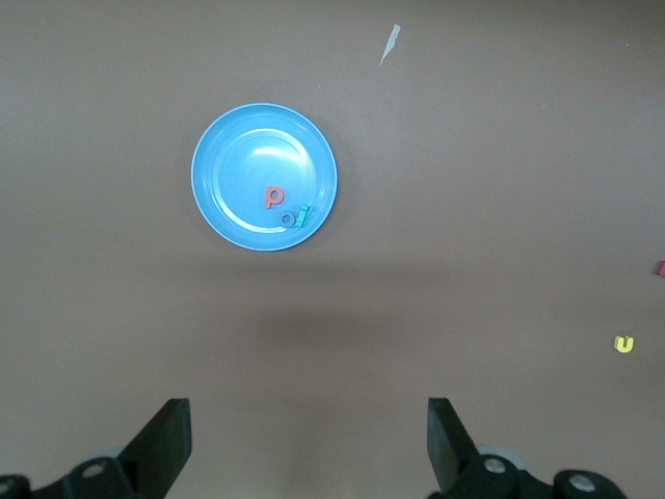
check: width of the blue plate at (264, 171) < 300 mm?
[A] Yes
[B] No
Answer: A
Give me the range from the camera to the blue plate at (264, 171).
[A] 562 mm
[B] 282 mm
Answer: A
